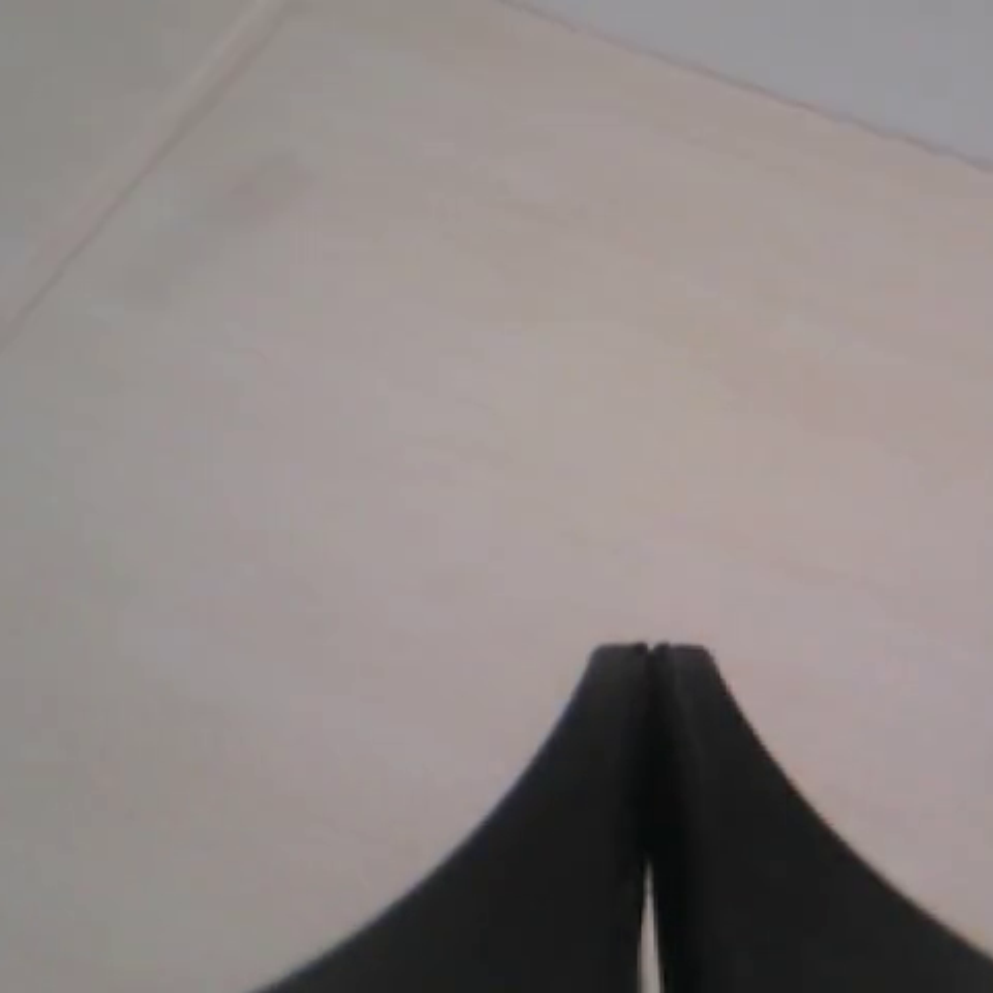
How far away is the thin white strip at pixel (21, 290) from the hand's fingertips, in mm?
Answer: 414 mm
